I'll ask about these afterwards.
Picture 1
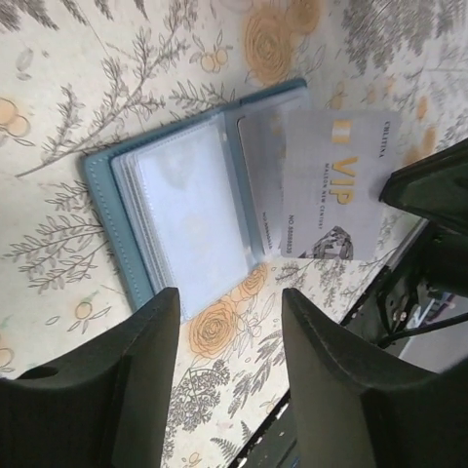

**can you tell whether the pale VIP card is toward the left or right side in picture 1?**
right

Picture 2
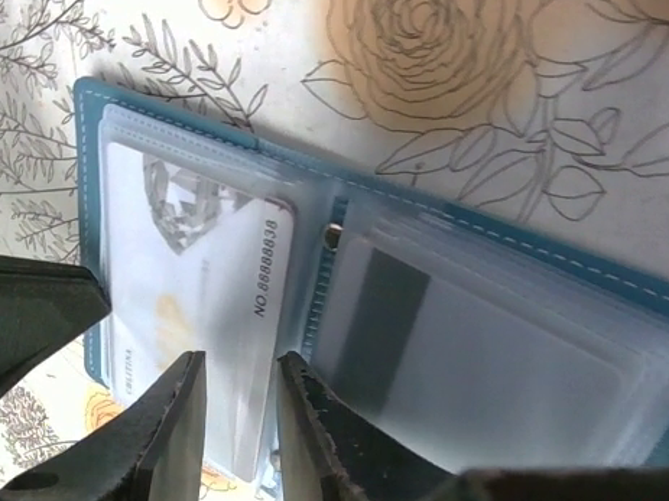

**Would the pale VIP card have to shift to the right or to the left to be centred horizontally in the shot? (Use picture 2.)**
right

